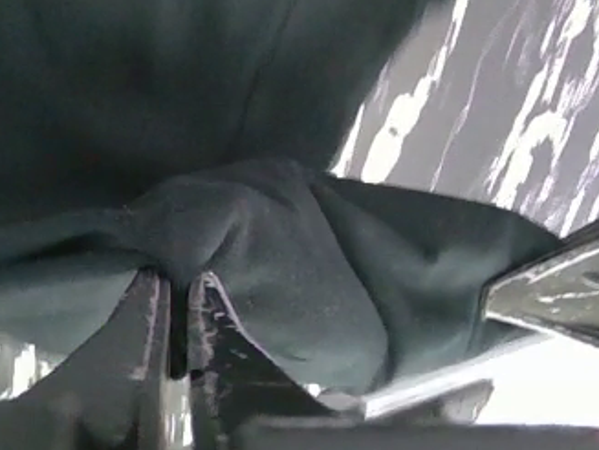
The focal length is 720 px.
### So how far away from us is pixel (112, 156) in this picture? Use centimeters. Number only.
30.1

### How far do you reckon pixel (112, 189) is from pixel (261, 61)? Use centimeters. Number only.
8.9

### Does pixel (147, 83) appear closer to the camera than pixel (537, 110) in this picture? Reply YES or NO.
YES

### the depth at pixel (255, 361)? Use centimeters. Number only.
9.4

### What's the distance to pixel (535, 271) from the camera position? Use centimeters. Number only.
27.4

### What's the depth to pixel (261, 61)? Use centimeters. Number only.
32.5

